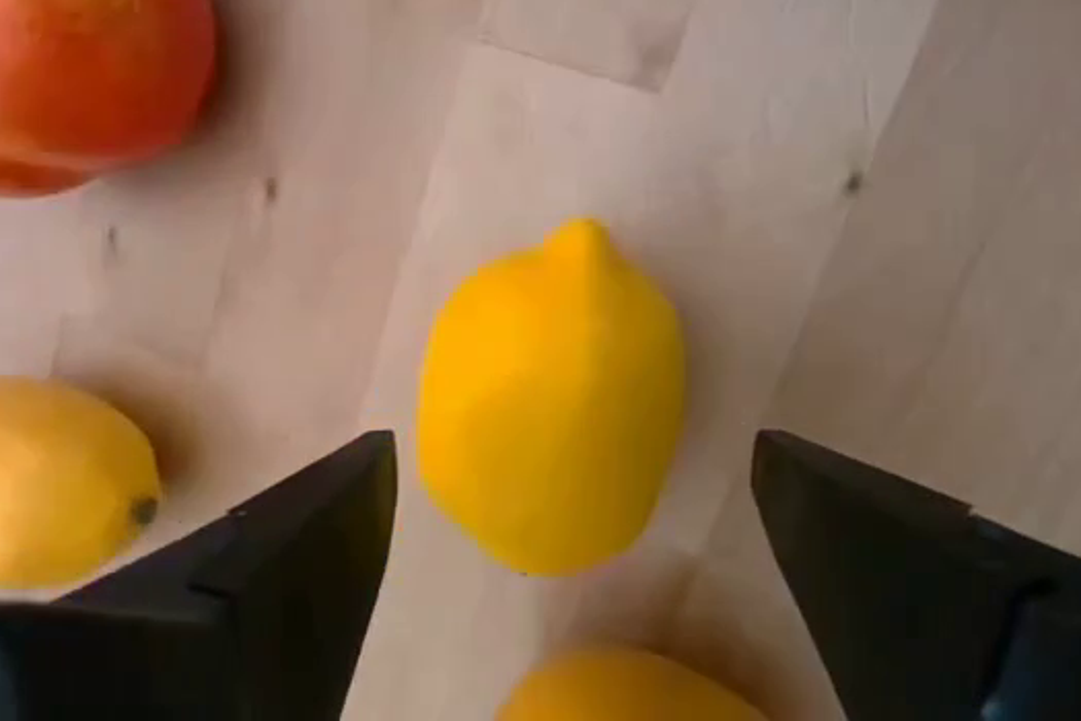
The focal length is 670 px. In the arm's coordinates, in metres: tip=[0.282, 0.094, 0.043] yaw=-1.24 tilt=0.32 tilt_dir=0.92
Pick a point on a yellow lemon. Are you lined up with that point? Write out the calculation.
Yellow lemon: pixel (552, 392)
Where the gripper would land: (582, 459)
Gap right in the image ≈ -0.004 m
Gap up in the image ≈ 0.012 m
Image right, in the arm's axes = (cos(yaw), sin(yaw)) = (cos(-1.24), sin(-1.24)) = (0.325, -0.946)
Image up, in the arm's axes = (-sin(yaw), cos(yaw)) = (0.946, 0.325)
Move = gap right · image right + gap up · image up = -0.004 · (0.325, -0.946) + 0.012 · (0.946, 0.325) = (0.010, 0.008) m
New position = tip + move = (0.282, 0.094) + (0.010, 0.008) = (0.292, 0.102) m
Length of the move = √(0.010² + 0.008²) = 0.013 m
Lined up (within 0.02 m)? 0.013 < 0.02, so yes
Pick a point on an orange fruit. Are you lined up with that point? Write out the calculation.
Orange fruit: pixel (38, 73)
Where the gripper would land: (582, 459)
Gap right in the image ≈ -0.099 m
Gap up in the image ≈ 0.071 m
Image right, in the arm's axes = (cos(yaw), sin(yaw)) = (cos(-1.24), sin(-1.24)) = (0.325, -0.946)
Image up, in the arm's axes = (-sin(yaw), cos(yaw)) = (0.946, 0.325)
Move = gap right · image right + gap up · image up = -0.099 · (0.325, -0.946) + 0.071 · (0.946, 0.325) = (0.035, 0.117) m
New position = tip + move = (0.282, 0.094) + (0.035, 0.117) = (0.317, 0.211) m
Length of the move = √(0.035² + 0.117²) = 0.122 m
Lined up (within 0.02 m)? 0.122 ≥ 0.02, so no
